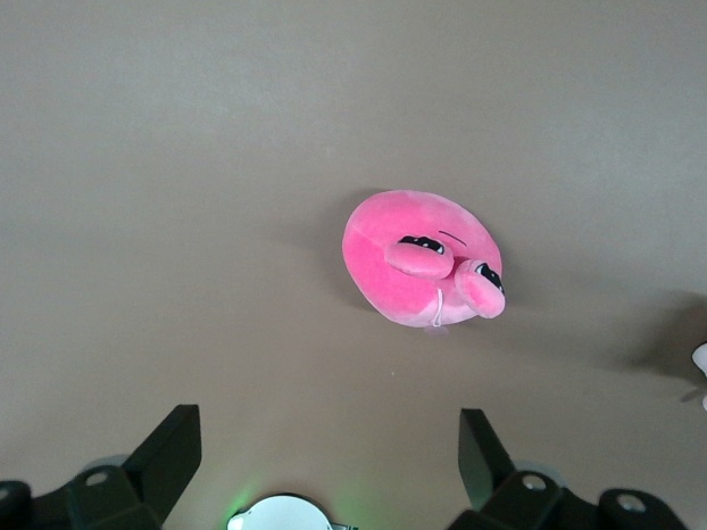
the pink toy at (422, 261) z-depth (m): 0.402
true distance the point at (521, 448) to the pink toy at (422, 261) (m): 0.408
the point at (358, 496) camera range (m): 0.678
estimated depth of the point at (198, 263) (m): 0.618
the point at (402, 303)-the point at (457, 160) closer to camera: point at (402, 303)
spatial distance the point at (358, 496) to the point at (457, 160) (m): 0.522
